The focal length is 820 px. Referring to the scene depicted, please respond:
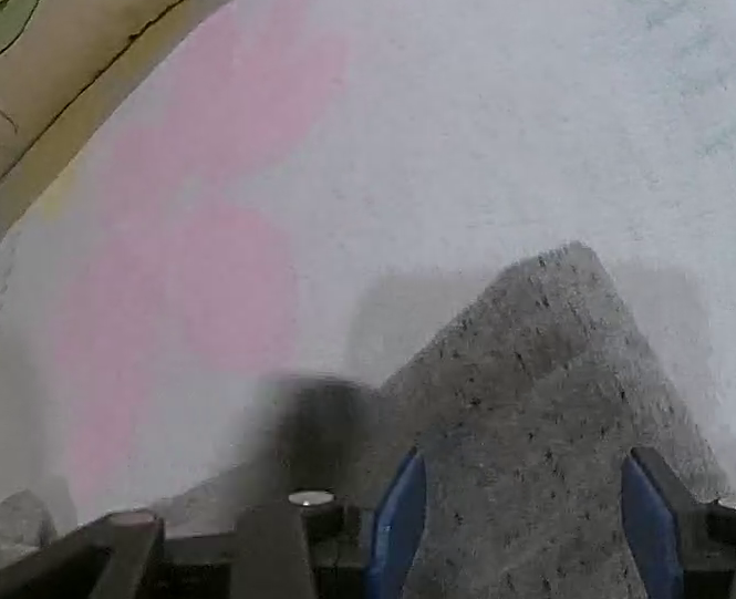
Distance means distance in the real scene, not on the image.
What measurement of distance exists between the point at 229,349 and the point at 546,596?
199mm

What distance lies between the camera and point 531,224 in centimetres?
29.1

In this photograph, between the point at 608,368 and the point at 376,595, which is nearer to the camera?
the point at 376,595

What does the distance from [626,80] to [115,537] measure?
263 mm

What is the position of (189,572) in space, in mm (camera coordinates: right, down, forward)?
(-21, 31, 90)

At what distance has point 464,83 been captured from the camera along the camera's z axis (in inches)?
14.03

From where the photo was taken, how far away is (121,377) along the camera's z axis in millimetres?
431

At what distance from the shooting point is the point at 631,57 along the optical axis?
0.975ft

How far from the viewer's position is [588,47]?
0.316m

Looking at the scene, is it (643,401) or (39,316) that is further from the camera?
(39,316)

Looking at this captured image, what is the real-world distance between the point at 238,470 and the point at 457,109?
0.583 ft

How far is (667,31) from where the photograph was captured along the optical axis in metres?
0.291

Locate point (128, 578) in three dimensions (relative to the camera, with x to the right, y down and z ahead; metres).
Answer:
(-0.025, 0.028, 0.079)

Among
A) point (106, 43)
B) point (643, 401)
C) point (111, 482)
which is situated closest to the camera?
point (643, 401)

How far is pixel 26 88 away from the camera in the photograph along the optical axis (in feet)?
2.236

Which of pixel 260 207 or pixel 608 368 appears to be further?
pixel 260 207

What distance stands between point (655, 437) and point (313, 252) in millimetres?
189

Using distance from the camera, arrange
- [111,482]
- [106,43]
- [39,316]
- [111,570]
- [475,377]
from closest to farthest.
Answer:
[111,570] < [475,377] < [111,482] < [39,316] < [106,43]

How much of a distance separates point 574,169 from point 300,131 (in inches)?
7.07

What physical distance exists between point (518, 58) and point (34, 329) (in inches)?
14.96

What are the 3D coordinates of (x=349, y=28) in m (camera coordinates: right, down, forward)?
(-0.014, -0.151, 0.446)

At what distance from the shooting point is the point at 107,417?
42.1 centimetres

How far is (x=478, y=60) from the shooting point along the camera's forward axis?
35.8 centimetres
